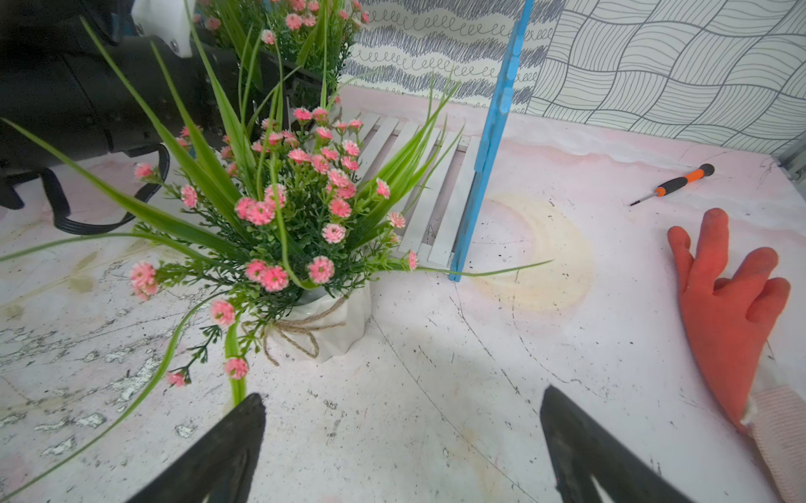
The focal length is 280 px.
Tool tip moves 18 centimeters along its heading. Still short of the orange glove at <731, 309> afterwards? No.
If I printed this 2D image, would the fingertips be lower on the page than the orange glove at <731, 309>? Yes.
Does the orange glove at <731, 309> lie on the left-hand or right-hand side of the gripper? Right.
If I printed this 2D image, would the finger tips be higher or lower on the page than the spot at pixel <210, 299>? Lower.
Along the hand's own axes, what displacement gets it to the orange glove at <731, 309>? 27.8 centimeters right, then 6.2 centimeters down, then 12.9 centimeters forward.
